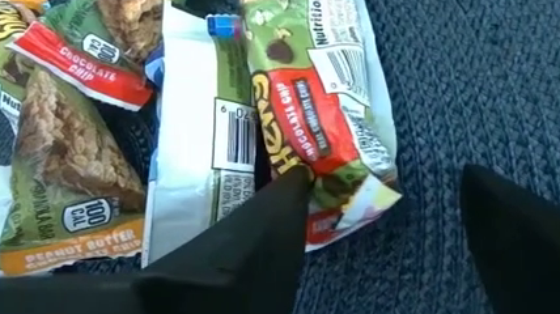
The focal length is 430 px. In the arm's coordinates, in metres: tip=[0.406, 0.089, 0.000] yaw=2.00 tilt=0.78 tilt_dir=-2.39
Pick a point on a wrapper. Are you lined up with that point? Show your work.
Wrapper: at (319, 90)
Going straight down, the gripper lands at: (383, 182)
Offset right in the picture ≈ -0.012 m
Offset up in the picture ≈ 0.020 m
Picture right, in the arm's axes = (cos(yaw), sin(yaw)) = (cos(2.00), sin(2.00)) = (-0.416, 0.909)
Picture up, in the arm's axes = (-sin(yaw), cos(yaw)) = (-0.909, -0.416)
Move = offset right × picture right + offset up × picture up = -0.012 × (-0.416, 0.909) + 0.020 × (-0.909, -0.416) = (-0.013, -0.019) m
Goal = tip + move = (0.406, 0.089) + (-0.013, -0.019) = (0.393, 0.070) m
Length of the move = √((-0.013)² + (-0.019)²) = 0.023 m
Lined up (within 0.02 m)? 0.023 ≥ 0.02, so no
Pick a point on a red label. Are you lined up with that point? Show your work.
Red label: at (113, 84)
Going straight down, the gripper lands at: (383, 182)
Offset right in the picture ≈ -0.086 m
Offset up in the picture ≈ 0.035 m
Picture right, in the arm's axes = (cos(yaw), sin(yaw)) = (cos(2.00), sin(2.00)) = (-0.416, 0.909)
Picture up, in the arm's axes = (-sin(yaw), cos(yaw)) = (-0.909, -0.416)
Move = offset right × picture right + offset up × picture up = -0.086 × (-0.416, 0.909) + 0.035 × (-0.909, -0.416) = (0.004, -0.093) m
Goal = tip + move = (0.406, 0.089) + (0.004, -0.093) = (0.410, -0.004) m
Length of the move = √(0.004² + (-0.093)²) = 0.093 m
Lined up (within 0.02 m)? 0.093 ≥ 0.02, so no
